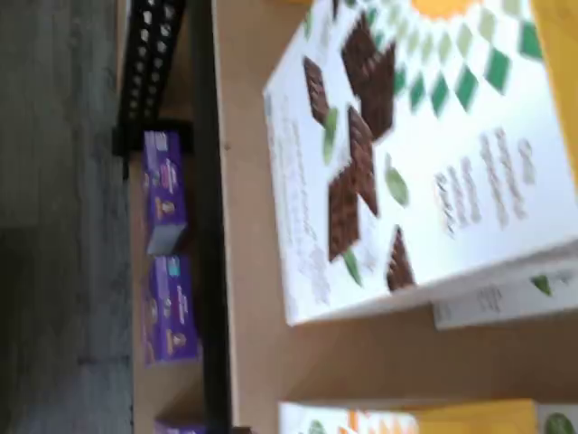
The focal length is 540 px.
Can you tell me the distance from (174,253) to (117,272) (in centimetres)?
12.6

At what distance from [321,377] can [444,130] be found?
0.17m

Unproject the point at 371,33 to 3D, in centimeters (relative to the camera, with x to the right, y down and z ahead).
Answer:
(2.8, -7.2, 20.2)

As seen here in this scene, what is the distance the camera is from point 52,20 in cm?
107.3

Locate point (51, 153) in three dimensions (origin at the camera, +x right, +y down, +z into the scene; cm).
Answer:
(-44.7, -13.4, 100.0)

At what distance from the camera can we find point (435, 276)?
0.17 meters

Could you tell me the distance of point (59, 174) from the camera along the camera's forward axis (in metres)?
0.99

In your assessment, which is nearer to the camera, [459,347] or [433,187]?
[433,187]

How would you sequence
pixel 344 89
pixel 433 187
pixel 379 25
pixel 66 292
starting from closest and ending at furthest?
pixel 433 187, pixel 379 25, pixel 344 89, pixel 66 292

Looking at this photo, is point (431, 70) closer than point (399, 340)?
Yes

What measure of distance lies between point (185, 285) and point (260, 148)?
1.471 feet

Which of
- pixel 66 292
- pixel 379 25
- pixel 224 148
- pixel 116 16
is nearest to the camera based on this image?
pixel 379 25

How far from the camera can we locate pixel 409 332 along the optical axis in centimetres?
32.0

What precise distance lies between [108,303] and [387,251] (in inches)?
33.70

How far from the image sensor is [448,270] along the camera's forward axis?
162 mm

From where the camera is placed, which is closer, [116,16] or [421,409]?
[421,409]

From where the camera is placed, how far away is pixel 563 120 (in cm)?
12.2

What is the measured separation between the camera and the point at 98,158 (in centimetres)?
102.6

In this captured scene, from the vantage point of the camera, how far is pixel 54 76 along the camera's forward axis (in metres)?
1.04

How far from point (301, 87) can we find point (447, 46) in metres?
0.12

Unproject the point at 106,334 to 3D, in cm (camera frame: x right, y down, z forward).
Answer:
(-32.8, 18.4, 94.3)

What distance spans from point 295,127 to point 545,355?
0.709 ft

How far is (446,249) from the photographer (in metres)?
0.16
